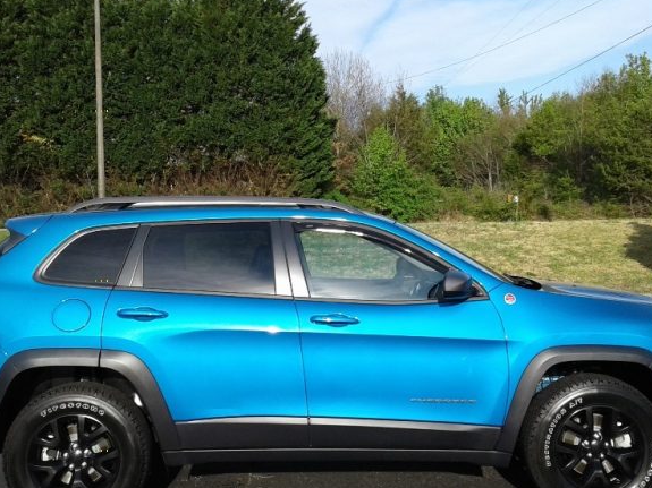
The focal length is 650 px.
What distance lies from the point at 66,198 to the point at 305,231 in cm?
1726

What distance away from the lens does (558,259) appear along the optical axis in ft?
48.4

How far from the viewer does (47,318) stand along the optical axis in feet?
11.1

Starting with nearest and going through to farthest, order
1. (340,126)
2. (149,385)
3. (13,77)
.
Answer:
(149,385) → (13,77) → (340,126)

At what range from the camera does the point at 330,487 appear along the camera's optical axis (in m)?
3.90

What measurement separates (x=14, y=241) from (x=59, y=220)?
10.6 inches

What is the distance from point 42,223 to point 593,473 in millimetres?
3347

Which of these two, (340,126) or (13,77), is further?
(340,126)

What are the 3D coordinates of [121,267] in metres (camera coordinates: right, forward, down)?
(-1.12, 3.56, 0.13)

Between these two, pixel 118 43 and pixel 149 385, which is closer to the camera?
pixel 149 385

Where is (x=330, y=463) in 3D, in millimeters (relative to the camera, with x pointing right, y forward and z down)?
(29, 4256, 1423)

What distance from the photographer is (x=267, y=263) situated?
358 centimetres

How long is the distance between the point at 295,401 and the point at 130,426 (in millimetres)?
860

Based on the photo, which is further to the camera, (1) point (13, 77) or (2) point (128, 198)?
(1) point (13, 77)

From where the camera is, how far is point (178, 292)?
349 cm

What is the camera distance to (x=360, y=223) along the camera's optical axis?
3.69 meters

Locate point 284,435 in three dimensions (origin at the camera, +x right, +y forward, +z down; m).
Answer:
(-0.22, 3.42, 1.00)

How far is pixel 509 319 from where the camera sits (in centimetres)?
347

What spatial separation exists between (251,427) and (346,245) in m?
1.25

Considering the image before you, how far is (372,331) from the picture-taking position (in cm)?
340

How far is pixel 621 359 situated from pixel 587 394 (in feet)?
0.85

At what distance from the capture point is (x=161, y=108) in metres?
19.1

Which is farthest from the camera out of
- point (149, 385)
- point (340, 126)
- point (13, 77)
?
point (340, 126)
